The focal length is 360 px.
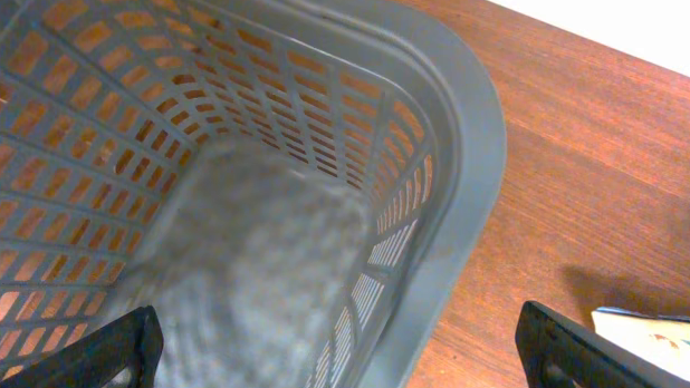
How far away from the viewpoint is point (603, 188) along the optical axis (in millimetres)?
416

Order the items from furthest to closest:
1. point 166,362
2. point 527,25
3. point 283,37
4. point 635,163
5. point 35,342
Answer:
point 527,25 > point 635,163 > point 166,362 > point 35,342 > point 283,37

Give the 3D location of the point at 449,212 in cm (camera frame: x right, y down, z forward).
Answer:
(4.0, 0.7, 13.9)

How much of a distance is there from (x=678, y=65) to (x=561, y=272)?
29.4cm

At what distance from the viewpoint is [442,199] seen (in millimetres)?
143

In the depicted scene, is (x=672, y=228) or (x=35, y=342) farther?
(x=672, y=228)

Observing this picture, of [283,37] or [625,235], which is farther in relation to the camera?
[625,235]

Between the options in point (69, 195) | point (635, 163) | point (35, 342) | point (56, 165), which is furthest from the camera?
point (635, 163)

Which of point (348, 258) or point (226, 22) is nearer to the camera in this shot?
point (226, 22)

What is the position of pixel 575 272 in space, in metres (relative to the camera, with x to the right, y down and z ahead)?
(0.254, 0.087, 0.398)

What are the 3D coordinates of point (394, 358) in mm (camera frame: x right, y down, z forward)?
(18, 59, 129)

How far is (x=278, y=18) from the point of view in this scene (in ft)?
0.60

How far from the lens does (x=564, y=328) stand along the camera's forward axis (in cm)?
7.6

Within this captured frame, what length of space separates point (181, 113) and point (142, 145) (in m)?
0.06

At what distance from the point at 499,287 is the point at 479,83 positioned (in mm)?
315

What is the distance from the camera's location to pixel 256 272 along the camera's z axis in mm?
393

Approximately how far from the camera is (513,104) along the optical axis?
44.9cm

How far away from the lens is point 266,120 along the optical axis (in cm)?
34.2

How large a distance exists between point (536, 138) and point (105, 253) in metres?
0.49

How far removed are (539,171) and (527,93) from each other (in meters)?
0.10

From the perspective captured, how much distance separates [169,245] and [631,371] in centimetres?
42.6

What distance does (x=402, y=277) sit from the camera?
0.14m

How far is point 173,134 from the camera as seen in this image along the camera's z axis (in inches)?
14.75
